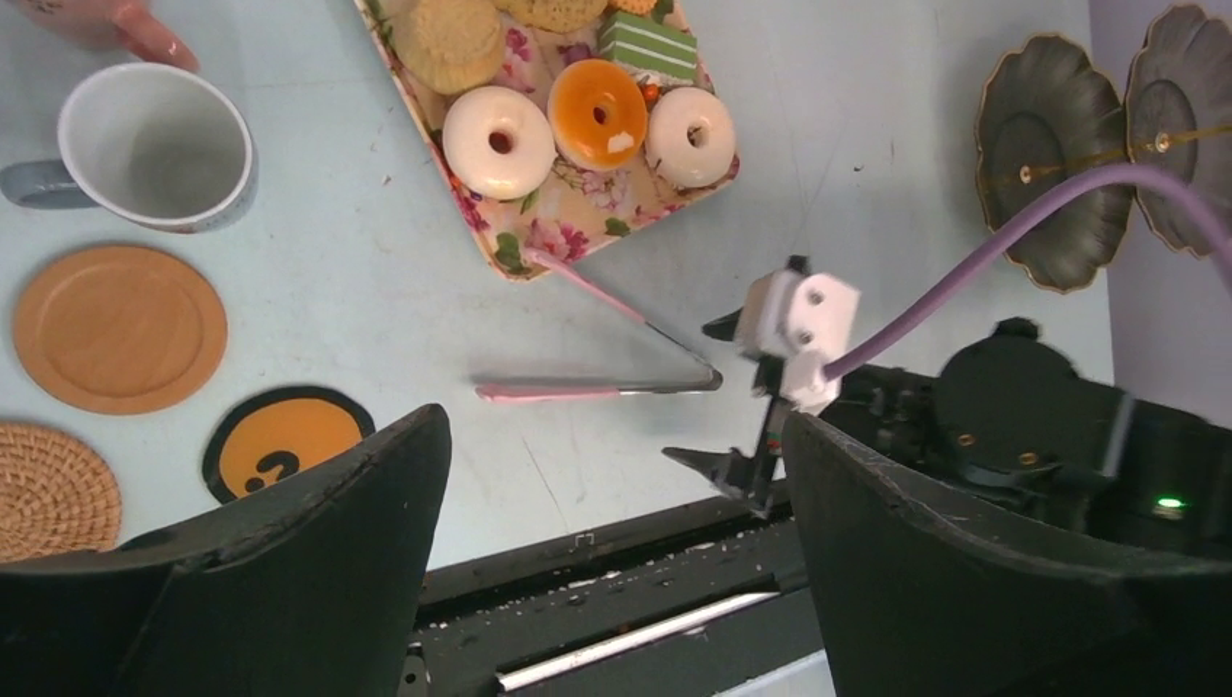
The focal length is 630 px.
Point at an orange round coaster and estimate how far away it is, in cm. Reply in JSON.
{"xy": [116, 318], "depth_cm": 32.4}
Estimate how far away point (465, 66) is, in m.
0.37
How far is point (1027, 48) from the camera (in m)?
0.58
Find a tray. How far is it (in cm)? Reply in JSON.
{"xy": [587, 209], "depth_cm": 43.6}
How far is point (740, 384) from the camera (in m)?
0.49
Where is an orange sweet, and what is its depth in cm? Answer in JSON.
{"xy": [596, 102], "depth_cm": 40.5}
